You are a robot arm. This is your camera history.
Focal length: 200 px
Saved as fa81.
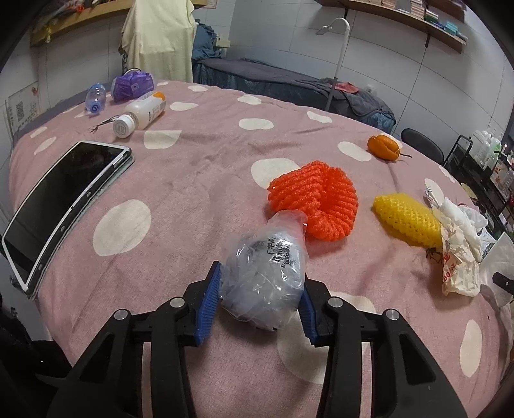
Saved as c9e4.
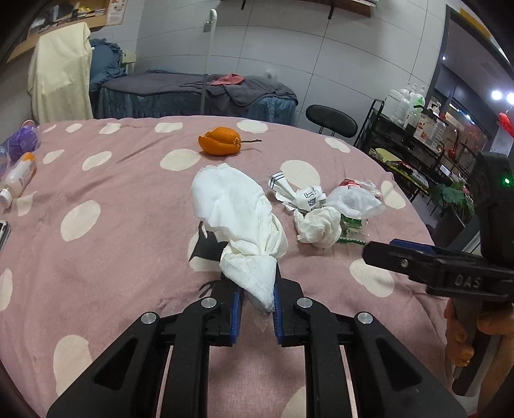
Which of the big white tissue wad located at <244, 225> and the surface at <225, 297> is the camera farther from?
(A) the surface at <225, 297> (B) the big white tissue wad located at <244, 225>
B
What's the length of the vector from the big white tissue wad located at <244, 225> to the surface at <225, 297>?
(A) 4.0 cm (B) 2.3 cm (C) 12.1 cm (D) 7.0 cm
A
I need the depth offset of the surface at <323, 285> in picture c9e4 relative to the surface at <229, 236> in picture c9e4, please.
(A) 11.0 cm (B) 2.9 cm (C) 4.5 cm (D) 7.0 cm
D
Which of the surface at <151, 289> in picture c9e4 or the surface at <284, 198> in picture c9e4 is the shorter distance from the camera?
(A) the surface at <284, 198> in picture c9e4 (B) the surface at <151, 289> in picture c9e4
B
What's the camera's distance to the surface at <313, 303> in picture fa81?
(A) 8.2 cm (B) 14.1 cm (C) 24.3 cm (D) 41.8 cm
A
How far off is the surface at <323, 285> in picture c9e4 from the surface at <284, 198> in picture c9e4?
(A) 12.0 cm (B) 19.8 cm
A
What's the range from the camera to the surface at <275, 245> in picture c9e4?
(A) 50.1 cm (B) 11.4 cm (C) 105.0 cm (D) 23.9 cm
B
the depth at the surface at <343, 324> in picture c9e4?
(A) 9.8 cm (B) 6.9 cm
B
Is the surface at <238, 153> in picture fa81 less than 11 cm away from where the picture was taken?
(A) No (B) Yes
A
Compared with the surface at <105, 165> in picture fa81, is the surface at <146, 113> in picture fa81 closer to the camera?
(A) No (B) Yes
A
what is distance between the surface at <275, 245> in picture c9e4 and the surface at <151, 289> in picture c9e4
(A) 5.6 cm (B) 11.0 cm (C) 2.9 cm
B
